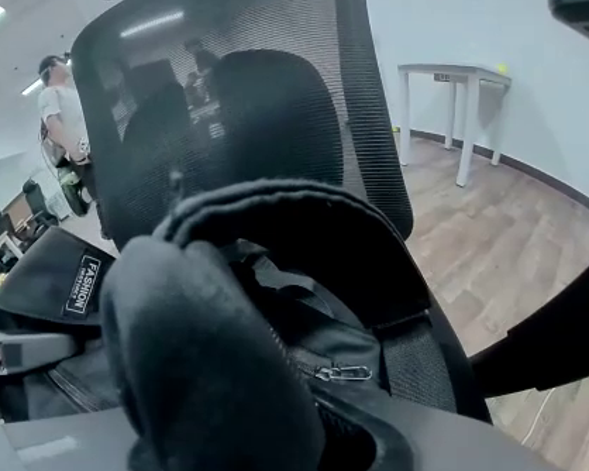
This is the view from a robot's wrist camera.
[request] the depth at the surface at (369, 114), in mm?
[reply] 218 millimeters
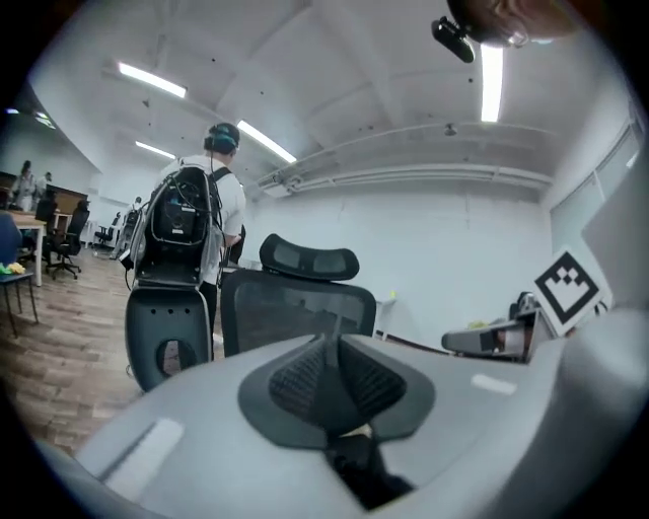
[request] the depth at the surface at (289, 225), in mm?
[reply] 4309 millimeters
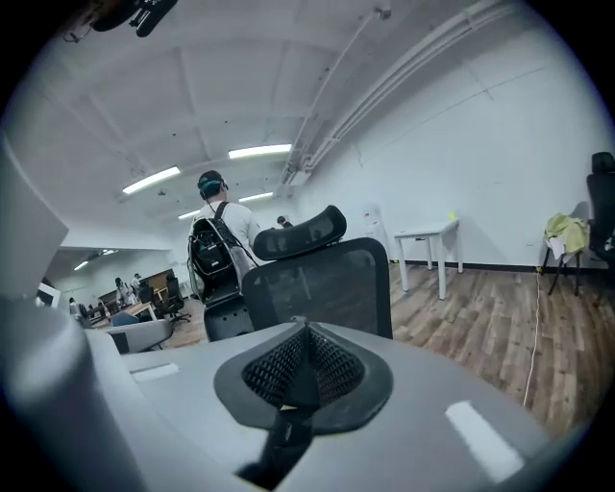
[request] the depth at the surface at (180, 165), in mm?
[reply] 2653 millimeters
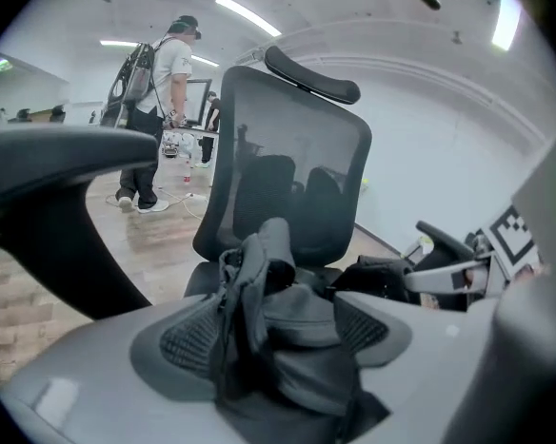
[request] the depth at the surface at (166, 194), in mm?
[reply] 1365 millimeters
